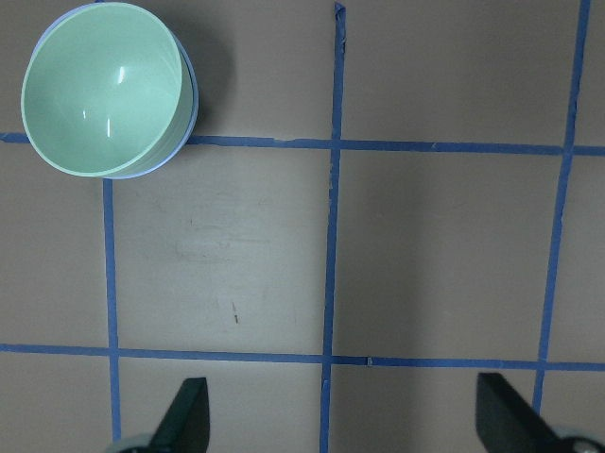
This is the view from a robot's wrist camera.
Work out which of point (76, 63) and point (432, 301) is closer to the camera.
point (76, 63)
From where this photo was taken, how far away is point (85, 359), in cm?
around 49.8 cm
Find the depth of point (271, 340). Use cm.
around 49.2 cm
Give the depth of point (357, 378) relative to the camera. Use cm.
around 49.8 cm
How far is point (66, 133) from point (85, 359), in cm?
around 25.5 cm
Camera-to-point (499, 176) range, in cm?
around 46.1 cm
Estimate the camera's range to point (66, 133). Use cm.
around 41.3 cm
